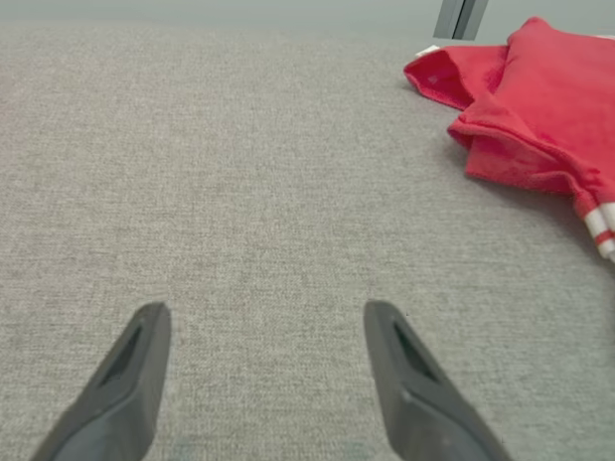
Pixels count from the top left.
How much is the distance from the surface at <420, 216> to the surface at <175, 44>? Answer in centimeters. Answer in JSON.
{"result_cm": 22.1}
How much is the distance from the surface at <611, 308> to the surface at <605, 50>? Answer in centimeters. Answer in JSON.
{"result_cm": 16.3}
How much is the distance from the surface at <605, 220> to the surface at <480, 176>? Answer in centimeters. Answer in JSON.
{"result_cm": 5.4}
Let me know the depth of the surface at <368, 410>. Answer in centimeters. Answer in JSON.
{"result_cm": 14.2}
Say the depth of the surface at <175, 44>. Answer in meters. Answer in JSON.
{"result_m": 0.336}
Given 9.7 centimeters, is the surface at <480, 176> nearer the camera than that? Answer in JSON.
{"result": false}
